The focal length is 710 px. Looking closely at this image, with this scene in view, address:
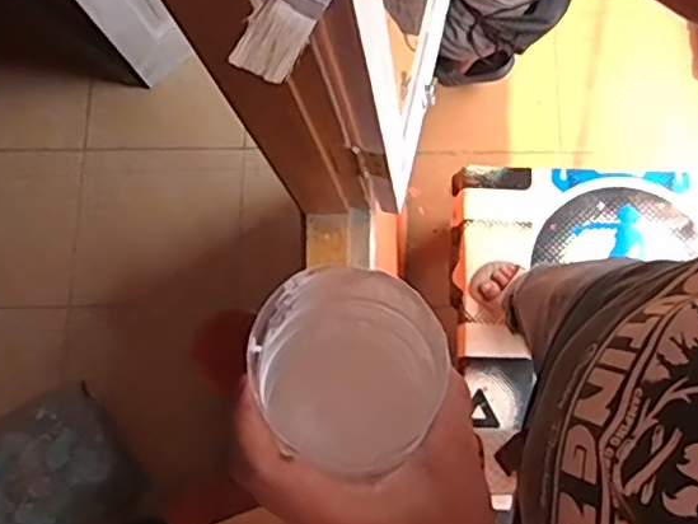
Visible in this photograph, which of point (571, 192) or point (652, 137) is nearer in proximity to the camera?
point (571, 192)

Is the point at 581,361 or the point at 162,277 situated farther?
the point at 162,277

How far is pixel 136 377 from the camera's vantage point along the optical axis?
1.711m

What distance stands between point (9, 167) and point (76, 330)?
18.07 inches

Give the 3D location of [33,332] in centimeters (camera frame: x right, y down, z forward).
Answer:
(-72.4, 16.7, 178.1)

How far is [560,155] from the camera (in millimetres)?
1758

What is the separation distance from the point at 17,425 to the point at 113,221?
509 mm

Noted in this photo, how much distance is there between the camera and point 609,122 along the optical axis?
1.715m

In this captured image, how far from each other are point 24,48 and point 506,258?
1316 mm

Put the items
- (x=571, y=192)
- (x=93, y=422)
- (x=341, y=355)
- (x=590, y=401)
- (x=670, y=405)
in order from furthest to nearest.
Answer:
(x=93, y=422), (x=571, y=192), (x=341, y=355), (x=590, y=401), (x=670, y=405)

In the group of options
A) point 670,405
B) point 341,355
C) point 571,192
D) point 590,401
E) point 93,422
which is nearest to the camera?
point 670,405

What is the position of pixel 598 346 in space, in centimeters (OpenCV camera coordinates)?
(13.7, 4.6, 37.2)

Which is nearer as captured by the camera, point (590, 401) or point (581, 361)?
point (590, 401)

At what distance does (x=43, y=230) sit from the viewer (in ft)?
6.109

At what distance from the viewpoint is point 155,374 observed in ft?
5.650

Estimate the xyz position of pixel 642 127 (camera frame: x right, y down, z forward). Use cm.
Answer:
(73.6, -33.8, 169.1)

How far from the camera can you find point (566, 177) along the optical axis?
132.2 cm

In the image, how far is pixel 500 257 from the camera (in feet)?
4.288

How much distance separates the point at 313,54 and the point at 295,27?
30.2 centimetres

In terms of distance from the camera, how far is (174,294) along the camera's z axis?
175.2 centimetres

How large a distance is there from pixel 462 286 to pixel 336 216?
411mm

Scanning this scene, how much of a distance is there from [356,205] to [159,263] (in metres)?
0.914

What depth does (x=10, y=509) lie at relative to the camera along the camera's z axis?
1622mm
